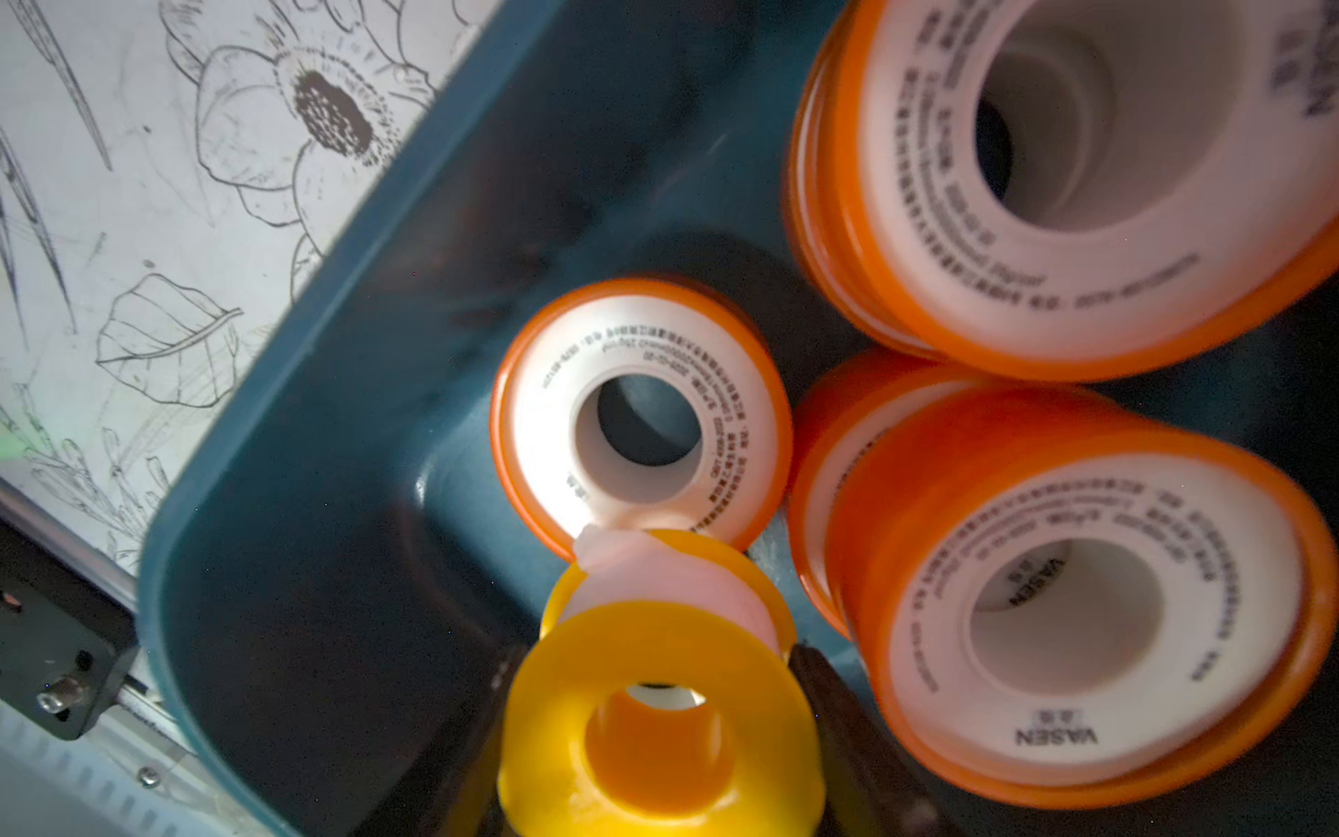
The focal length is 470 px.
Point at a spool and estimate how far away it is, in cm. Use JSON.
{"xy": [662, 333], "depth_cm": 9.7}
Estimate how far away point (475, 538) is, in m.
0.15
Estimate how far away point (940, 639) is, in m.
0.08
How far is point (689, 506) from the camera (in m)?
0.11
